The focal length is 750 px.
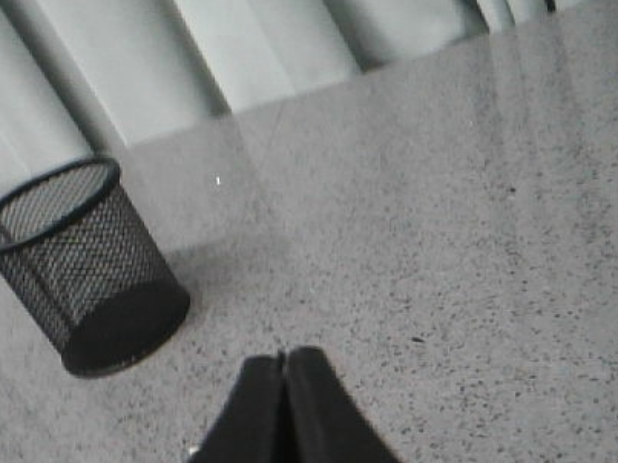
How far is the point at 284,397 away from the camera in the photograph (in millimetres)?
96

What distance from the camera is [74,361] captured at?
420 mm

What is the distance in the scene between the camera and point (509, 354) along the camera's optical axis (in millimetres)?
318

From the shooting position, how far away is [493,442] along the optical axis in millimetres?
286

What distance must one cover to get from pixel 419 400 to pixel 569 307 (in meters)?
0.077

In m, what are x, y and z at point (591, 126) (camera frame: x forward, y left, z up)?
(0.442, -0.164, 0.061)

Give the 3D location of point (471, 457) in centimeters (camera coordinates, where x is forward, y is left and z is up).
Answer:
(28.4, -6.0, -8.3)

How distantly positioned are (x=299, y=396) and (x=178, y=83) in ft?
2.132

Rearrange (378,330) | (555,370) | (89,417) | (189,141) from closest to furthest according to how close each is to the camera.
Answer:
(555,370) < (378,330) < (89,417) < (189,141)

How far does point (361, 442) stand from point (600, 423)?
218 mm

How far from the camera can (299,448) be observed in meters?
0.086

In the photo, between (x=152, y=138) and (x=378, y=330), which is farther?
(x=152, y=138)

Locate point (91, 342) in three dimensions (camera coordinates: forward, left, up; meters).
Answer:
(0.409, 0.118, -0.060)

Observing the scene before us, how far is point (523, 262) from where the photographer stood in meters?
0.364

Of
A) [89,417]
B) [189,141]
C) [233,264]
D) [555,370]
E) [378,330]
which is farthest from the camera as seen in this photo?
[189,141]

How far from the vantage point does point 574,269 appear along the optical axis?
346 millimetres

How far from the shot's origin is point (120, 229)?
39.7cm

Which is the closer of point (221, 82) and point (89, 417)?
point (89, 417)

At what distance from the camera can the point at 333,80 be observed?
68.1 cm

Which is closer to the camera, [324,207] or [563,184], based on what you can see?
[563,184]

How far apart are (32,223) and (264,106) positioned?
0.954 ft

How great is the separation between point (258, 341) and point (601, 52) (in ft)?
1.026

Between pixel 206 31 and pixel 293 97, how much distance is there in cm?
10.0
